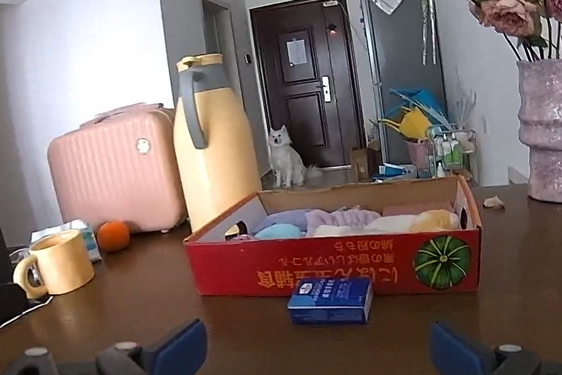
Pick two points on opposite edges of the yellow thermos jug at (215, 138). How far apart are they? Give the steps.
Physical size ~ 13.3 cm
Opposite edges: (174, 147), (250, 132)
Size in pixels = sqrt((250 - 174)**2 + (147 - 132)**2) = 77 px
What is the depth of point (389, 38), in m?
2.956
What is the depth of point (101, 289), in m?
0.550
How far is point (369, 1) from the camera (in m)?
2.875
